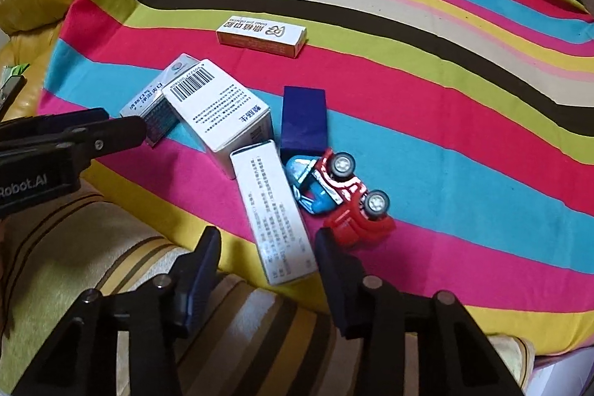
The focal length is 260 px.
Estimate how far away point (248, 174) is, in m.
0.13
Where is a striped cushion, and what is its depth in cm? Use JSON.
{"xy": [106, 240], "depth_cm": 11.2}
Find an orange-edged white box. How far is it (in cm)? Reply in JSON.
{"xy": [263, 36], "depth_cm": 20.1}
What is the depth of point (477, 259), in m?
0.12
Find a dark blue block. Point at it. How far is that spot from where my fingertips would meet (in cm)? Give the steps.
Where the fingertips would meet: at (271, 234), depth ≈ 12.9 cm
Dark blue block: at (304, 123), depth ≈ 14.8 cm
Ahead = object depth - fingertip depth = 14.8 - 12.9 = 1.9 cm
Right of the fingertips ≈ 2.0 cm
Down from the fingertips ≈ -6.0 cm
Straight-line distance = sqrt(ahead^2 + right^2 + down^2) = sqrt(1.9^2 + 2.0^2 + (-6.0)^2) = 6.6 cm
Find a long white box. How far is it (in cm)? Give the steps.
Position in the image: (273, 213)
Opposite edges: (248, 220), (296, 205)
Size in the image = sqrt((296 - 248)^2 + (220 - 205)^2) = 50 px
Real size ≈ 2.4 cm
Depth = focal length * real size / size in the image = 260 * 2.4 / 50 = 12.5 cm
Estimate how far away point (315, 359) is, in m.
0.08
